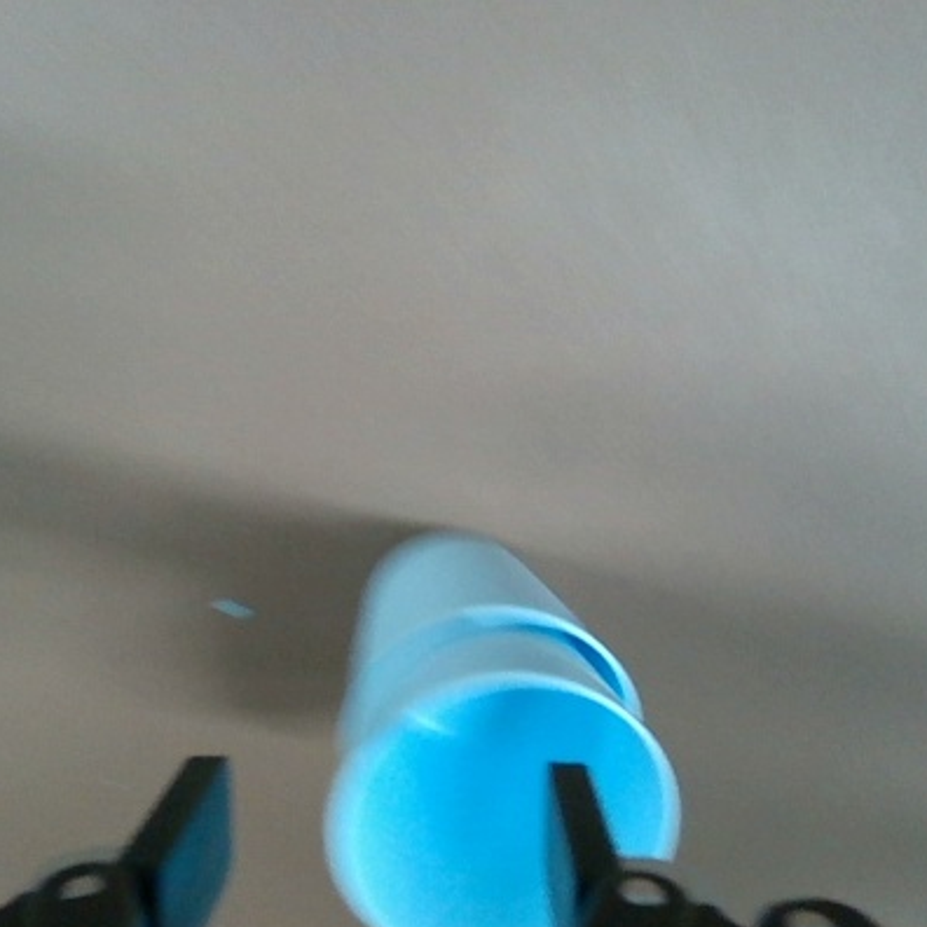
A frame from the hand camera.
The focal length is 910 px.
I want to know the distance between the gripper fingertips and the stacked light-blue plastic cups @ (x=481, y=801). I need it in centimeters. The distance from the fingertips to the stacked light-blue plastic cups @ (x=481, y=801) is 6.4 centimetres.
